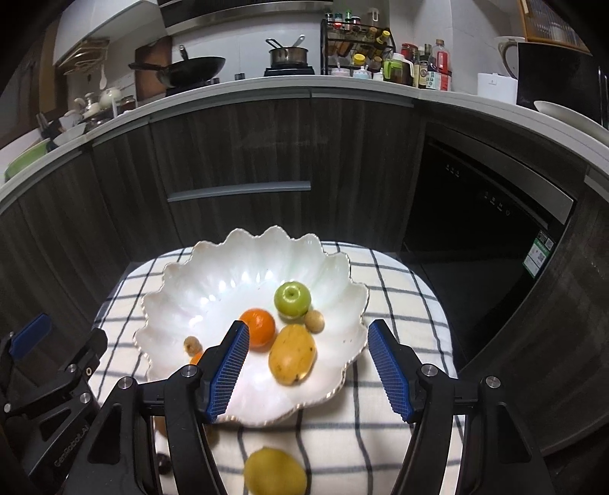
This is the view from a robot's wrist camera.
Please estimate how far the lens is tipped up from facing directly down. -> 52°
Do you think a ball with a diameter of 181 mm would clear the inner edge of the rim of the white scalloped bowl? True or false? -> true
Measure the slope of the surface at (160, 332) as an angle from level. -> 57°
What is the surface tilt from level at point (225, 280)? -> 40°
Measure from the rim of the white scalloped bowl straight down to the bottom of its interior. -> 62 mm
